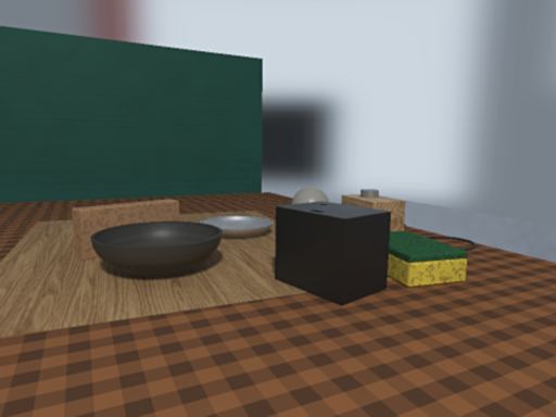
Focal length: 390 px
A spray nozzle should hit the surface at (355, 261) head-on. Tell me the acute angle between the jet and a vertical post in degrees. 90°
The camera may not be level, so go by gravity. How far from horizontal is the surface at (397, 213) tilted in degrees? 90°
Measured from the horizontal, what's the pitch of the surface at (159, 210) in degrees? 90°
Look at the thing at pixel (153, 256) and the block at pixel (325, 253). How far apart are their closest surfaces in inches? 2.1 in
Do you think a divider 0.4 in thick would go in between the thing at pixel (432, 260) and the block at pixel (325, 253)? yes
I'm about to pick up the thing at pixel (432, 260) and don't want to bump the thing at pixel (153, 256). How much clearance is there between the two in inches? 5.4 in
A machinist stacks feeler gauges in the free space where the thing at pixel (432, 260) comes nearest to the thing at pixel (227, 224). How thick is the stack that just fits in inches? 5.1 in
